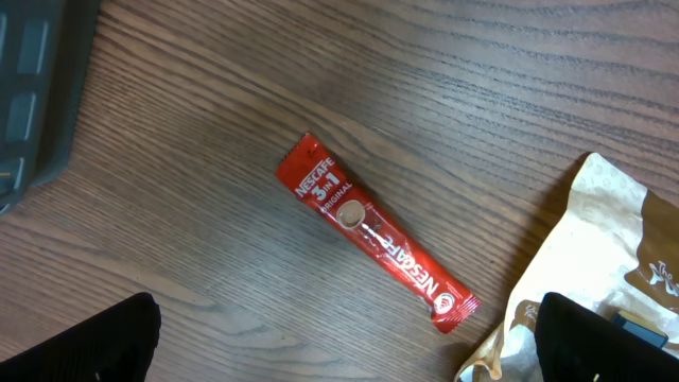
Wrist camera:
<question>Does the gap between the lens and the point at (291, 276) exceed 170 mm? Reply YES or NO.</question>
<answer>YES</answer>
<question>Does the gap between the lens and the point at (592, 163) exceed 100 mm? Reply YES or NO.</question>
<answer>YES</answer>
<question>Does the gap between the lens and the point at (37, 125) exceed 300 mm? Reply YES or NO.</question>
<answer>NO</answer>
<question>Does the gap between the lens and the point at (301, 289) exceed 100 mm? Reply YES or NO.</question>
<answer>YES</answer>
<question>Does the gap between the lens and the point at (447, 123) exceed 400 mm? Reply YES or NO.</question>
<answer>NO</answer>
<question>Does the gap between the lens and the point at (508, 48) exceed 400 mm? Reply YES or NO.</question>
<answer>NO</answer>
<question>What's the camera's distance to the point at (542, 211)? Reply in plain English.</question>
<answer>210 mm from the camera.</answer>
<question>What is the true 3D distance from the point at (592, 163) to the point at (508, 48)? Reply in plain English.</question>
<answer>Straight line: 82 mm.</answer>
